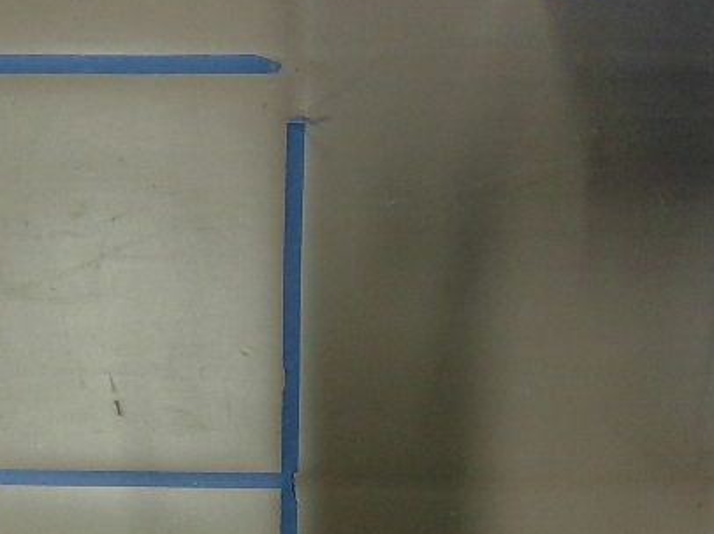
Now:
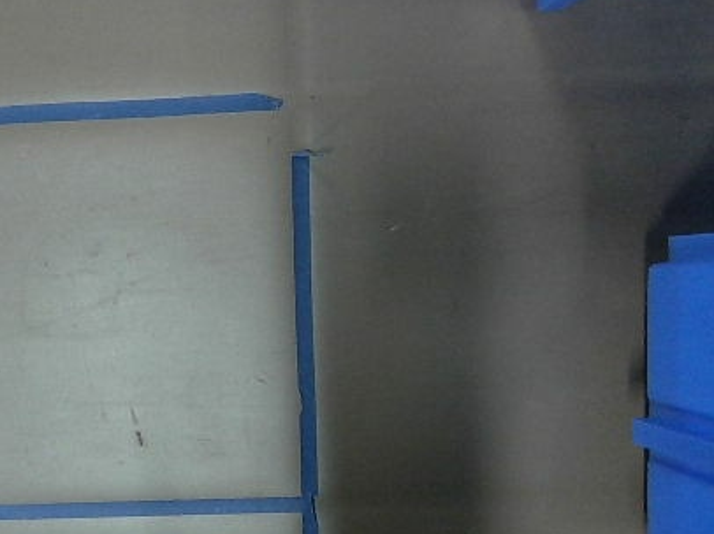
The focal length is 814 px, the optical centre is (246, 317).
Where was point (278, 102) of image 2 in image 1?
[276, 66]
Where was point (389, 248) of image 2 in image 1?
[384, 224]
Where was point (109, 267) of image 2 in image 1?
[94, 230]
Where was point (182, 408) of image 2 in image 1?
[163, 378]
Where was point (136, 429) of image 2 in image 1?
[114, 398]
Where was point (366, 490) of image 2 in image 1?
[347, 470]
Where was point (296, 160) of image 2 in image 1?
[291, 128]
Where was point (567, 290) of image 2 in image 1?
[563, 276]
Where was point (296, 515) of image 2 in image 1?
[274, 491]
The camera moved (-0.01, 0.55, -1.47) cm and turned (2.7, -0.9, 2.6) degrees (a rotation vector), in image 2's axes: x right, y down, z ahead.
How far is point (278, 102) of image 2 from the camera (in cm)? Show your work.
In image 1: (276, 66)
Lens distortion: small
Corrected for the turn = (276, 66) rotated by (-2.7, 0.9, -2.6) degrees = (278, 106)
Disparity in y = 106 − 102 = 4 px, too small to triangulate
Depth ≈ 45.9 cm
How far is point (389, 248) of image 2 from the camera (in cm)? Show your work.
In image 1: (384, 224)
Lens distortion: small
Corrected for the turn = (384, 224) rotated by (-2.7, 0.9, -2.6) degrees = (393, 256)
Disparity in y = 256 − 248 = 8 px, too small to triangulate
Depth ≈ 46.8 cm
